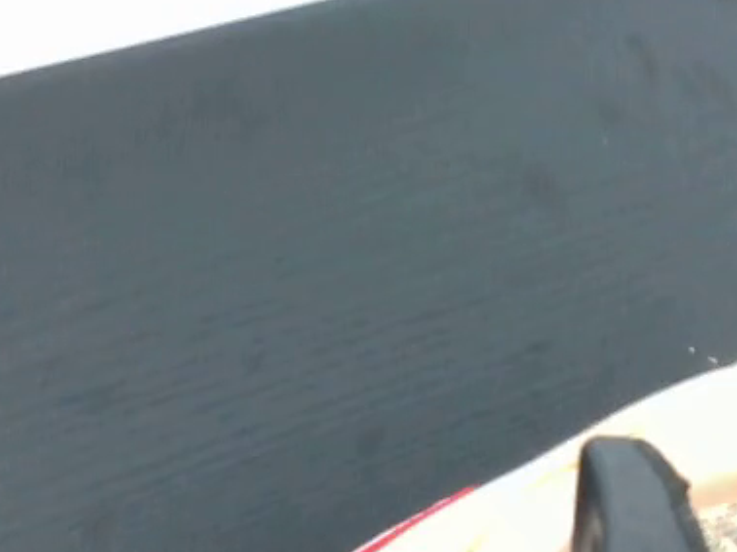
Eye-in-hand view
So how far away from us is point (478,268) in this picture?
Close to 347 millimeters.
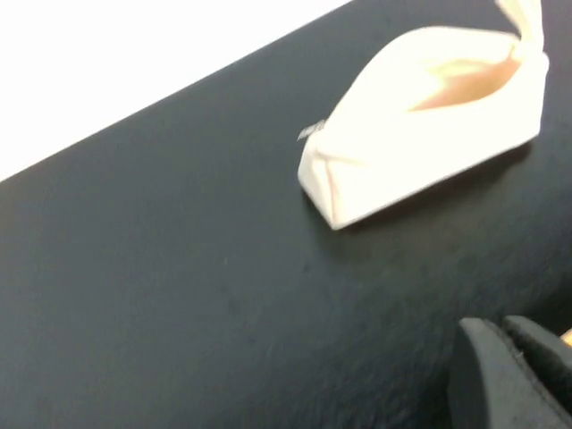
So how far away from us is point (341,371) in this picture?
Close to 394 millimeters.
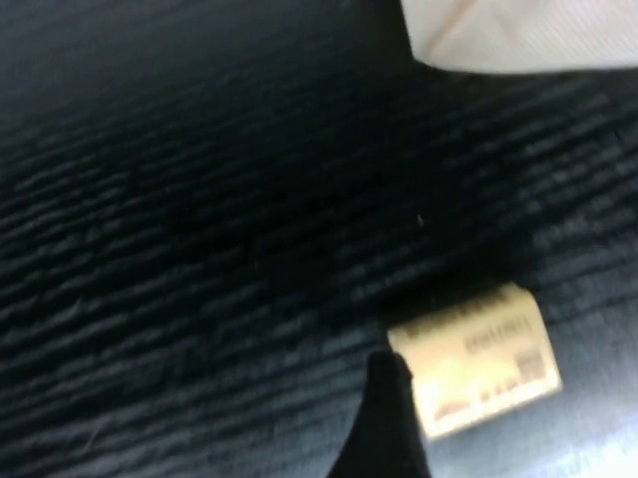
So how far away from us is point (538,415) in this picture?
Close to 142 millimeters.
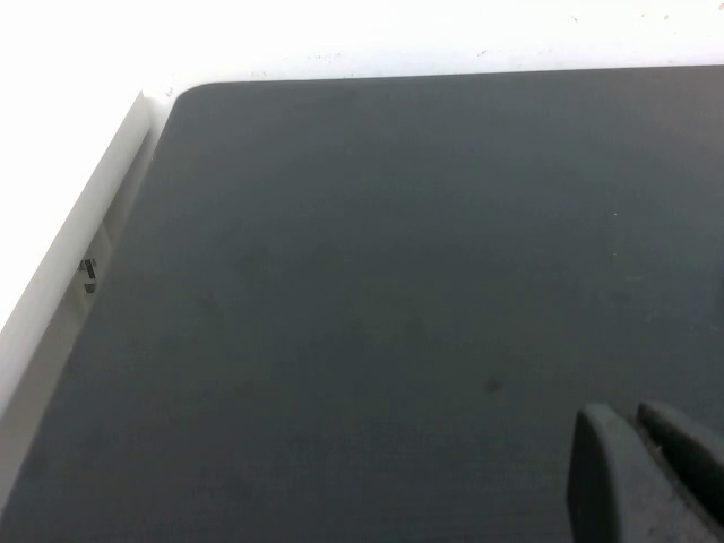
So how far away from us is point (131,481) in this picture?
Close to 284 millimeters.
